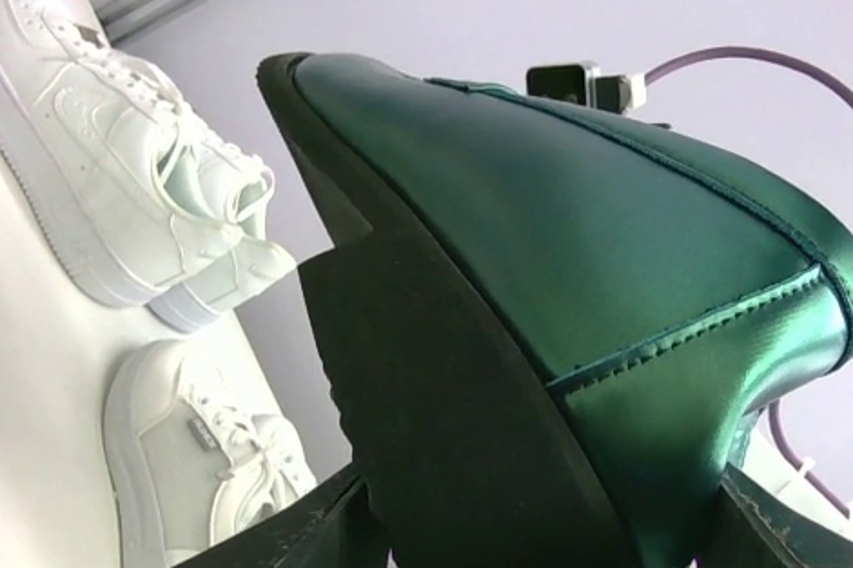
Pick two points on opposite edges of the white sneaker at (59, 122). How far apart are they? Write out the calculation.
Real span ≈ 12.6 cm
Edge pixels: (4, 154), (157, 68)
Span in pixels = √((157 - 4)² + (154 - 68)²) = 176 px
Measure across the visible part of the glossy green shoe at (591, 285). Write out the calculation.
Real span ≈ 8.9 cm
Edge pixels: (336, 400), (802, 192)
Span in pixels = √((802 - 336)² + (400 - 192)²) = 510 px
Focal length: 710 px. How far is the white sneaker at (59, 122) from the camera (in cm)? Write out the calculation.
Depth = focal length × real span / span in pixels = 710 × 12.6 / 176 = 50.8 cm
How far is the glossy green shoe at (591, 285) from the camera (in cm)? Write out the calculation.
Depth = focal length × real span / span in pixels = 710 × 8.9 / 510 = 12.4 cm
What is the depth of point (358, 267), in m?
0.117
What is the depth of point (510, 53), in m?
0.744
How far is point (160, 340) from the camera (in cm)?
52.8
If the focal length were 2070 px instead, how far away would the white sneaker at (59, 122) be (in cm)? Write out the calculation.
Depth = focal length × real span / span in pixels = 2070 × 12.6 / 176 = 148.2 cm
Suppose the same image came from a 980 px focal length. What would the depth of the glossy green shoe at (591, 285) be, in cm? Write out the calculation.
Depth = focal length × real span / span in pixels = 980 × 8.9 / 510 = 17.1 cm
